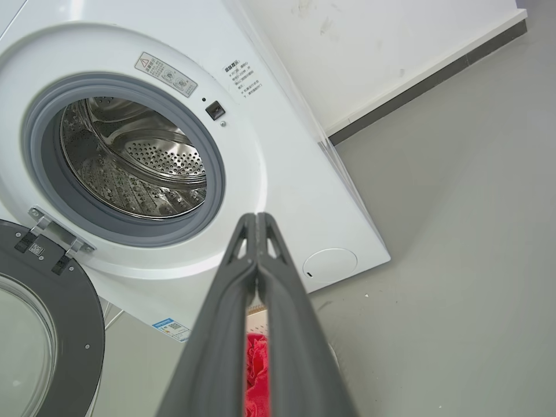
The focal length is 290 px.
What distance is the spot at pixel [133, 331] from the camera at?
From the viewpoint of this photo, the spot at pixel [133, 331] is 105.9 centimeters away.
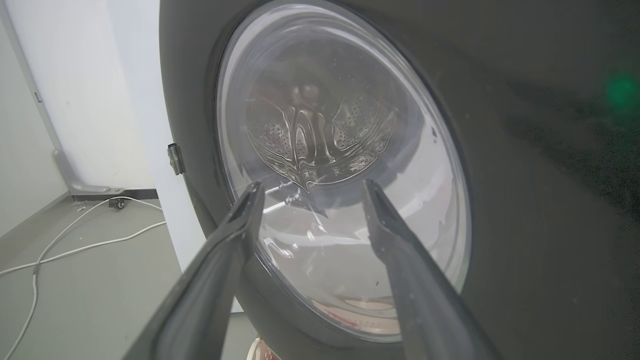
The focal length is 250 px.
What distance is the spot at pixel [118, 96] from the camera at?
From the viewpoint of this photo, the spot at pixel [118, 96] is 88.8 centimeters away.
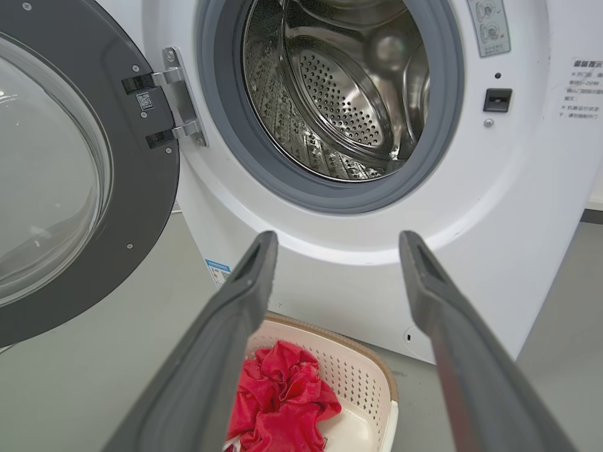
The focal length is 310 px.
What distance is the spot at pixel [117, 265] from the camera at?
From the viewpoint of this photo, the spot at pixel [117, 265] is 47.2 centimeters away.
